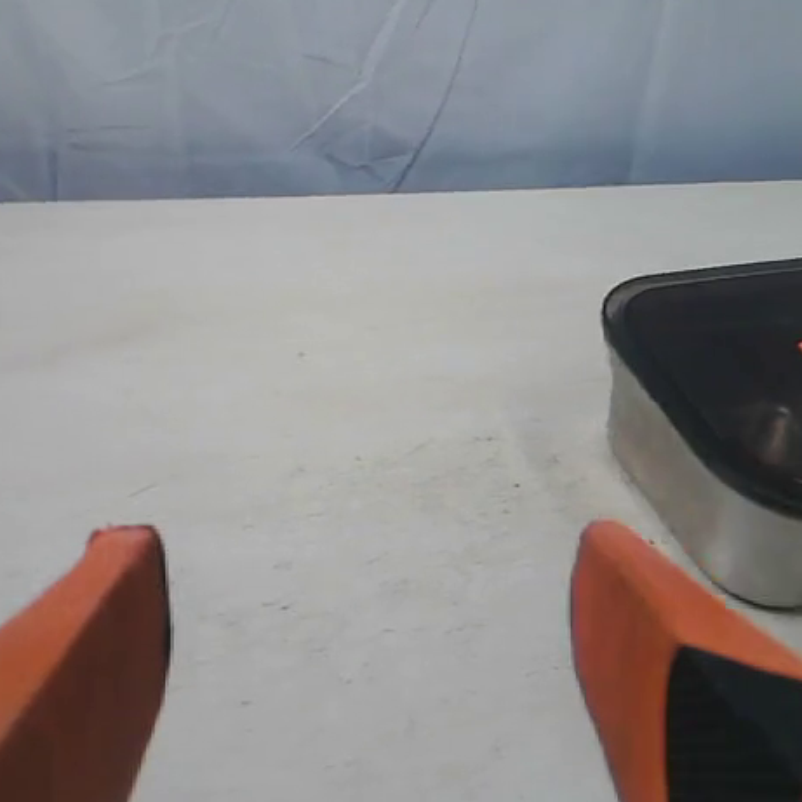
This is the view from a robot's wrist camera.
distance, fingertips to the lunch box near (712, 529) - 26 centimeters
